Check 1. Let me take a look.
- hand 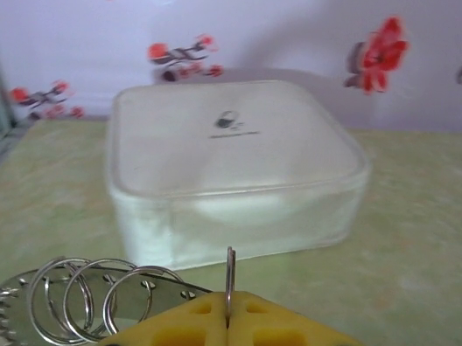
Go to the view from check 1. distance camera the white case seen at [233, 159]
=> about 330 mm
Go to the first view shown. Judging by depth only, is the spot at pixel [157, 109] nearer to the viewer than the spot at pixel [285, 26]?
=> yes
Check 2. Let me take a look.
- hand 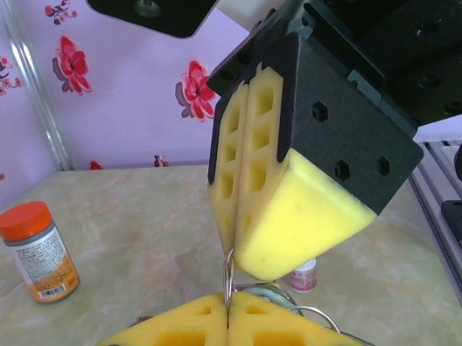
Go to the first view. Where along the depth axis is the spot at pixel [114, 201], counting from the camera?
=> about 289 mm
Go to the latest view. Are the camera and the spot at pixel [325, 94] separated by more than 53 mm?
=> yes
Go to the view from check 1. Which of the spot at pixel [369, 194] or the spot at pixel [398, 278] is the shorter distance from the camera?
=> the spot at pixel [398, 278]
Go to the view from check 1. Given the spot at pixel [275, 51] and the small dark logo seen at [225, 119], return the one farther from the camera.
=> the spot at pixel [275, 51]
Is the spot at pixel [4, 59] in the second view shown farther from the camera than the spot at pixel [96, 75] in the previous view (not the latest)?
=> yes
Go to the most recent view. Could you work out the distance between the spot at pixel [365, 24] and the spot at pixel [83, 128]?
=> about 770 mm
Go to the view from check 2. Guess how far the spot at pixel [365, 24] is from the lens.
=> about 112 mm
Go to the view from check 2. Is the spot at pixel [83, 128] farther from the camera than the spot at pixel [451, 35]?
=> yes
